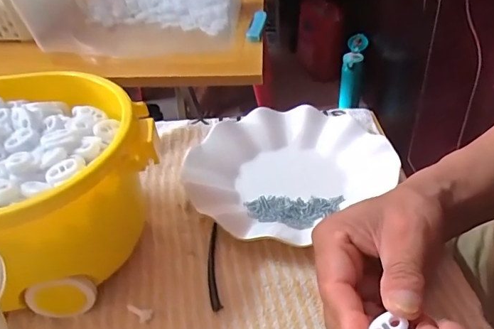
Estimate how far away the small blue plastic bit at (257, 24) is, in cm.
67.0
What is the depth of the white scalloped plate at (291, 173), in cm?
39.8
